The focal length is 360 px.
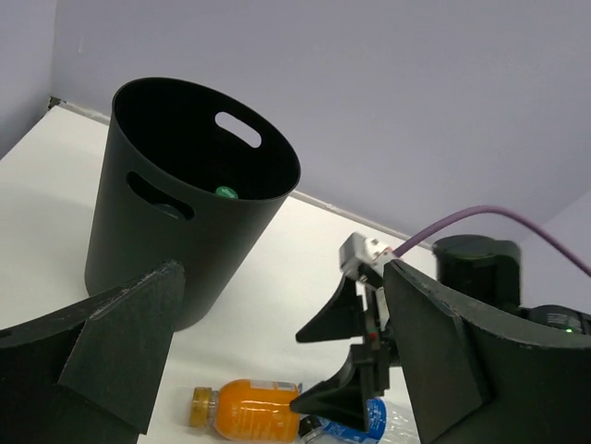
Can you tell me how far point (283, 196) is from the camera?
348 mm

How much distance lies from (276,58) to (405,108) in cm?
27.8

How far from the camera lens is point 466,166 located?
83.3 cm

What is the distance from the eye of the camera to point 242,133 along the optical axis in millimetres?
753

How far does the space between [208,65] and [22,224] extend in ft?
1.32

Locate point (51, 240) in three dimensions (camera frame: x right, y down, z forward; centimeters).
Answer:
(-32.1, 1.7, 46.5)

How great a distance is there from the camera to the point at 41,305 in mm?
406

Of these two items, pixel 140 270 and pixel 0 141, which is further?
pixel 0 141

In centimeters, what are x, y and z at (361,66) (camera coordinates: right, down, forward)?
(11.9, -30.0, 67.2)

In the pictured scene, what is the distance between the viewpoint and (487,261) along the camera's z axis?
0.30 m

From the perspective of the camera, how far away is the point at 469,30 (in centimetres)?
63.7

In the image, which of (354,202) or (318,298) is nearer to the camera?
(318,298)

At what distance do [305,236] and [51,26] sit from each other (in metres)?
0.57

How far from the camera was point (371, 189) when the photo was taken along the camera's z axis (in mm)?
868

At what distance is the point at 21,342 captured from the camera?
0.223 feet

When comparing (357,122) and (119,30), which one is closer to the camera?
(119,30)

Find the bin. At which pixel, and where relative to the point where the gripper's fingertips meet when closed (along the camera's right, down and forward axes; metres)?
(157, 251), offset (-0.127, 0.006, 0.192)

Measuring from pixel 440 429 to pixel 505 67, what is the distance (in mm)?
779
